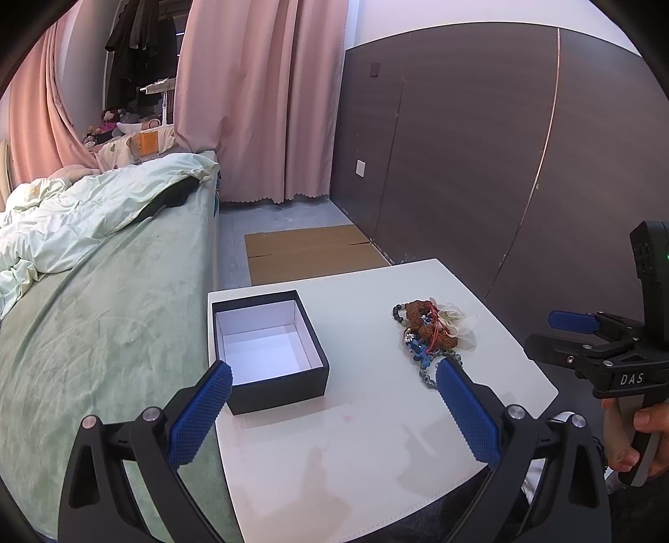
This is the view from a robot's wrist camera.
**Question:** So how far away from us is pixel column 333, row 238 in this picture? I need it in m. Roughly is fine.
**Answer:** 1.47

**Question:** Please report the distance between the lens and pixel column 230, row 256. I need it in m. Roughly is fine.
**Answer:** 1.24

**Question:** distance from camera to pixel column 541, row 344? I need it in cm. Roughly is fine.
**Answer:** 13

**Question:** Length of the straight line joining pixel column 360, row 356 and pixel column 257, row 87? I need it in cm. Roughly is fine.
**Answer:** 158

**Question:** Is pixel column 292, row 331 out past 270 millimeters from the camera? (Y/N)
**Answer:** Y

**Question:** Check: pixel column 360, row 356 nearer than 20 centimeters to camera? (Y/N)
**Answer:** N

